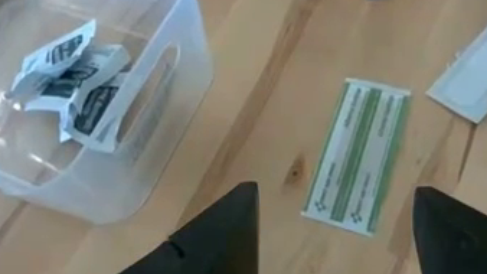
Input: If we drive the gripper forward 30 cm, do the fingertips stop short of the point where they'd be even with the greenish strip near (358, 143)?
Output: no
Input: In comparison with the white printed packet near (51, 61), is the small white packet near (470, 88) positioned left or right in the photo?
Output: right
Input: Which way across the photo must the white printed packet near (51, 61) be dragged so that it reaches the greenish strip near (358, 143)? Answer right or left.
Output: right
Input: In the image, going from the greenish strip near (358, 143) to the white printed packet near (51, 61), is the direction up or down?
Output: up
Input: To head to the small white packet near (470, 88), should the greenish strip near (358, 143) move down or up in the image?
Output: up
